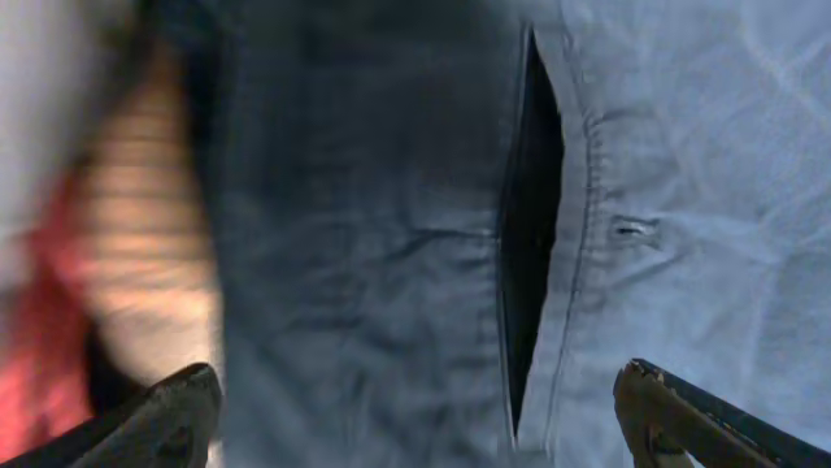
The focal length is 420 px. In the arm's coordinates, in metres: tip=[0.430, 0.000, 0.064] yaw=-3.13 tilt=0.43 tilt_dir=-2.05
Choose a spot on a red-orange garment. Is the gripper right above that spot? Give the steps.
Red-orange garment: pixel (44, 402)
Where the gripper would land: (376, 306)
Error right in the image ~ -0.098 m
Error up in the image ~ -0.017 m
Image right, in the arm's axes = (cos(yaw), sin(yaw)) = (cos(-3.13), sin(-3.13)) = (-1.000, -0.012)
Image up, in the arm's axes = (-sin(yaw), cos(yaw)) = (0.012, -1.000)
Move = error right * image right + error up * image up = -0.098 * (-1.000, -0.012) + (-0.017) * (0.012, -1.000) = (0.098, 0.018) m
Target = tip + move = (0.430, 0.000) + (0.098, 0.018) = (0.528, 0.018) m
Distance to move = sqrt(0.098**2 + 0.018**2) = 0.100 m
Lined up (within 0.02 m)? 0.100 >= 0.02, so no
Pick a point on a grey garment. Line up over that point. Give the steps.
Grey garment: pixel (691, 278)
Where the gripper would land: (376, 306)
Error right in the image ~ 0.146 m
Error up in the image ~ 0.007 m
Image right, in the arm's axes = (cos(yaw), sin(yaw)) = (cos(-3.13), sin(-3.13)) = (-1.000, -0.012)
Image up, in the arm's axes = (-sin(yaw), cos(yaw)) = (0.012, -1.000)
Move = error right * image right + error up * image up = 0.146 * (-1.000, -0.012) + 0.007 * (0.012, -1.000) = (-0.146, -0.009) m
Target = tip + move = (0.430, 0.000) + (-0.146, -0.009) = (0.284, -0.009) m
Distance to move = sqrt((-0.146)**2 + (-0.009)**2) = 0.146 m
Lined up to begin with (within 0.02 m)? 0.146 >= 0.02, so no
